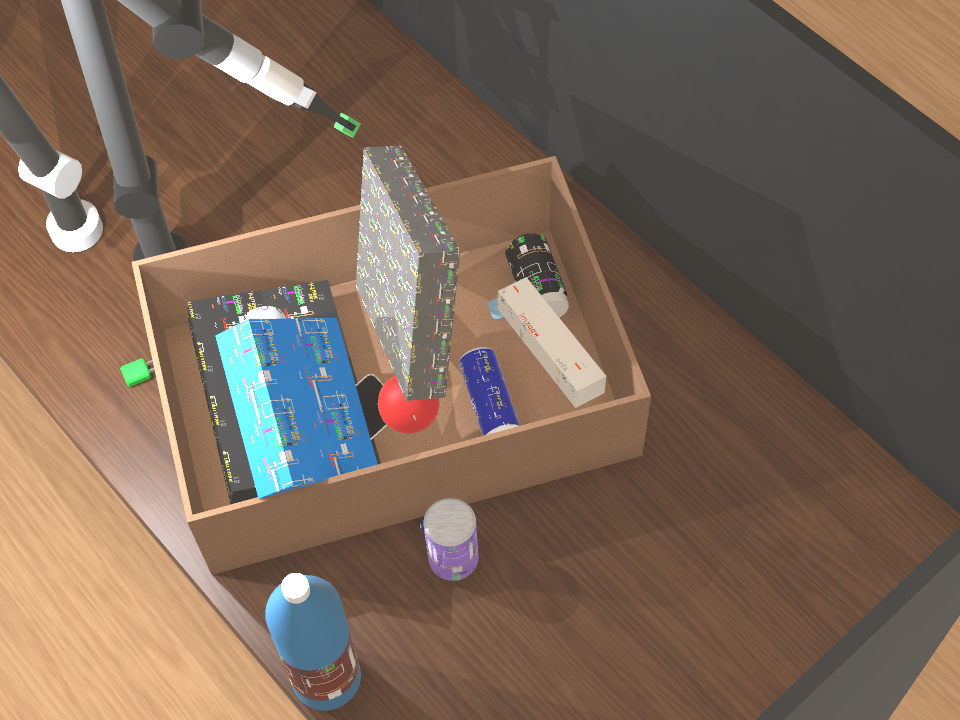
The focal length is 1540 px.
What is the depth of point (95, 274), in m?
2.277
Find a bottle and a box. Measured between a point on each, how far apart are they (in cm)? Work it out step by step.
Bottle: at (314, 641), depth ≈ 173.6 cm
Box: at (406, 272), depth ≈ 189.0 cm
Gap across the image ≈ 43.5 cm
Depth gap = 189.0 - 173.6 = 15.4 cm
Distance = √(gap across the image² + depth gap²) = √(43.5² + 15.4²) = 46.1 cm
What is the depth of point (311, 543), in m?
2.040
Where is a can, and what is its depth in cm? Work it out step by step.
Location: (451, 539)
Edge pixels: (426, 541), (476, 537)
Size in pixels = √((476 - 426)² + (541 - 537)²) = 50 px
Physical size ≈ 6.3 cm
Depth = focal length · physical size / size in pixels = 1540 · 6.3 / 50 = 194.0 cm
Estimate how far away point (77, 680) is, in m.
2.881
